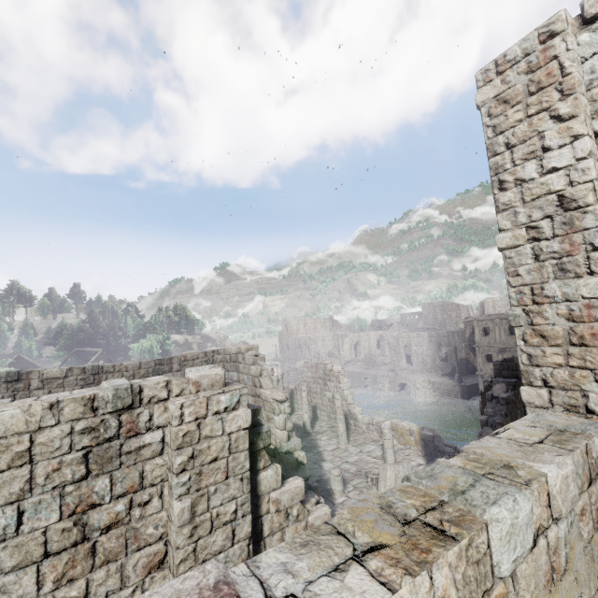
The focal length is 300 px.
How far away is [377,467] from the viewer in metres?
15.9

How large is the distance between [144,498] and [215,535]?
51.2 inches

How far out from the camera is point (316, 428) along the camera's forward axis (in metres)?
22.4

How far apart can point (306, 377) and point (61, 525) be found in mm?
22757

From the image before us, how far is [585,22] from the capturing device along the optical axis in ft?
14.6

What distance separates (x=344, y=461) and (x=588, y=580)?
50.2 ft

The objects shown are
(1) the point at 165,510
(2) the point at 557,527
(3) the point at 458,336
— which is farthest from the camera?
(3) the point at 458,336

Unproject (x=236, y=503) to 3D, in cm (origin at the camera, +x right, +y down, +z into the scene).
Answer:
(-106, 348, 509)

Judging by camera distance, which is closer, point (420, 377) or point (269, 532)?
point (269, 532)

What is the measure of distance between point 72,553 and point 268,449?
816 centimetres

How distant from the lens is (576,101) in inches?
171

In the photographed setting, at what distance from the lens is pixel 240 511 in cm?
511

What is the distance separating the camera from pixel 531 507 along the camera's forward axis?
97.4 inches

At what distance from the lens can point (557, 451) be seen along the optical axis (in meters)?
3.29

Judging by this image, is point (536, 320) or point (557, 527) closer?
point (557, 527)

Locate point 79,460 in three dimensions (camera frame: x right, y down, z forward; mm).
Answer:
(-3072, 2259, 4191)

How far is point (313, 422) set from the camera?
23688mm

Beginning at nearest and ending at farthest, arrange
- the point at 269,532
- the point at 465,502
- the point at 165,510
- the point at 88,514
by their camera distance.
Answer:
the point at 465,502
the point at 88,514
the point at 165,510
the point at 269,532

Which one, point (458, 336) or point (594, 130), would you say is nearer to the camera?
point (594, 130)

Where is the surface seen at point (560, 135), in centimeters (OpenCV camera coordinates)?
(393, -247, 450)

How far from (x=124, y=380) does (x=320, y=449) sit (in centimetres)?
1653

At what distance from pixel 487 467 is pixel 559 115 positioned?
513cm

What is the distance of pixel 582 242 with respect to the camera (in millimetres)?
4332
